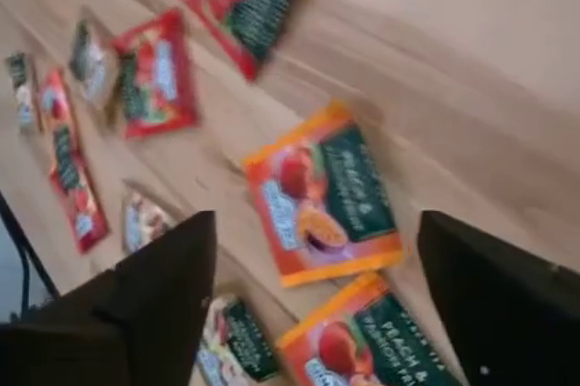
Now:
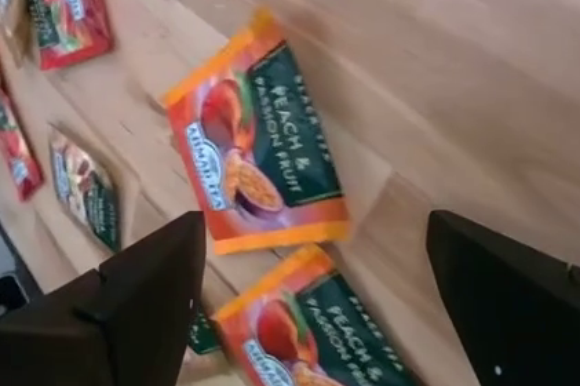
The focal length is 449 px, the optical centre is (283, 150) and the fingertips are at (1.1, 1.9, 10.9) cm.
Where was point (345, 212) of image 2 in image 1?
[399, 243]
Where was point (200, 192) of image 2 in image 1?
[273, 236]
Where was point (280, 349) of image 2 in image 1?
[339, 364]
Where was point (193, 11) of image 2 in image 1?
[274, 97]
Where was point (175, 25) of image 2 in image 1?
[257, 107]
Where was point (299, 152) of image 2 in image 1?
[363, 200]
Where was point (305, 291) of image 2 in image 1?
[362, 311]
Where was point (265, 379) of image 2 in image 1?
out of view
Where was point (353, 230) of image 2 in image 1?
[403, 258]
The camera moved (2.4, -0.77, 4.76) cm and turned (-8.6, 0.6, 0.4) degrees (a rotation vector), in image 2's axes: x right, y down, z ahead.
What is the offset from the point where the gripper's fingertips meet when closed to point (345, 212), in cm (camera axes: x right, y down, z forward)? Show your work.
In image 1: (399, 243)
Lens distortion: small
Without the rotation = (399, 243) rotated by (8.6, -0.6, -0.4) degrees = (392, 173)
Shift in x = 392 − 345 = 47 px
Pixels from centre = 392 − 283 = 109 px
Depth = (focal length × move right − pixels from centre × move ahead) / shift = (449 × 2.4 − 109 × 4.76) / 47 = (1077.6 − 518.84) / 47 = 558.76 / 47 = 11.9 cm
Right of the camera = (x − centre x) × depth / focal length = (345 − 283) × 11.9 / 449 = 1.6 cm
Down from the camera = (y − centre y) × depth / focal length = (212 − 150) × 11.9 / 449 = 1.6 cm
From the fingertips = (right, down, depth) − fingertips = (1.6, 1.6, 11.9) − (1.1, 1.9, 10.9) = (0.5, -0.3, 1.0) cm
Would closing now pinch that exact spot? maybe
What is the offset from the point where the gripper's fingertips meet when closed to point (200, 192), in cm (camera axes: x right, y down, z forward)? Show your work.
In image 1: (273, 236)
Lens distortion: small
Without the rotation = (273, 236) rotated by (8.6, -0.6, -0.4) degrees = (269, 168)
Shift in x = 269 − 200 = 69 px
Pixels from centre = 269 − 283 = -14 px
Depth = (focal length × move right − pixels from centre × move ahead) / shift = (449 × 2.4 − (-14) × 4.76) / 69 = (1077.6 − (-66.64)) / 69 = 1144.24 / 69 = 16.6 cm
Right of the camera = (x − centre x) × depth / focal length = (200 − 283) × 16.6 / 449 = -3.1 cm
Down from the camera = (y − centre y) × depth / focal length = (192 − 150) × 16.6 / 449 = 1.6 cm
From the fingertips = (right, down, depth) − fingertips = (-3.1, 1.6, 16.6) − (1.1, 1.9, 10.9) = (-4.2, -0.3, 5.7) cm
Would closing now pinch that exact spot? no
